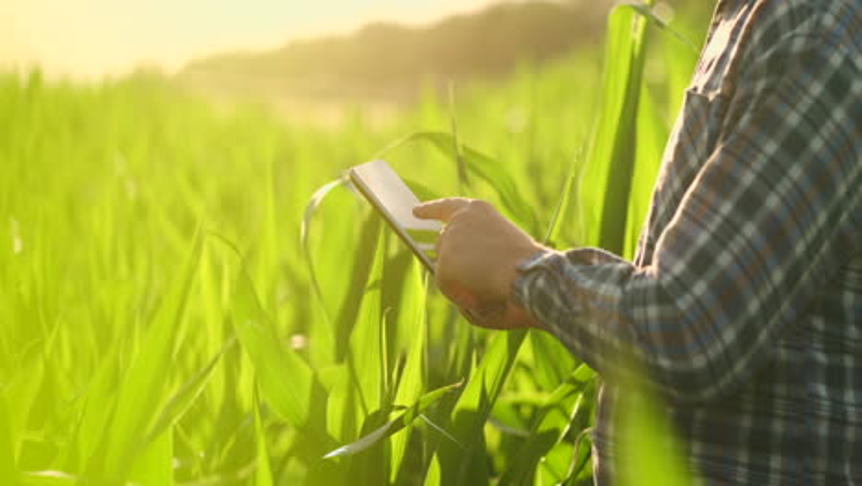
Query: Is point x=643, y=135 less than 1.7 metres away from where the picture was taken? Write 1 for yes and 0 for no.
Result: 0
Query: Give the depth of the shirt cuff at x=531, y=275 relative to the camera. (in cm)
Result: 197.7 centimetres
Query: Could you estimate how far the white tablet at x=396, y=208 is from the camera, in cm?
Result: 217.4 centimetres
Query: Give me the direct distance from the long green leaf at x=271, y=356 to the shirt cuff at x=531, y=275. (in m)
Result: 0.472 metres
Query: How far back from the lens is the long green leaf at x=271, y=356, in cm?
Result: 227.6 centimetres
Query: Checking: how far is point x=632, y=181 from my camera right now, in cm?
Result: 269.5 centimetres
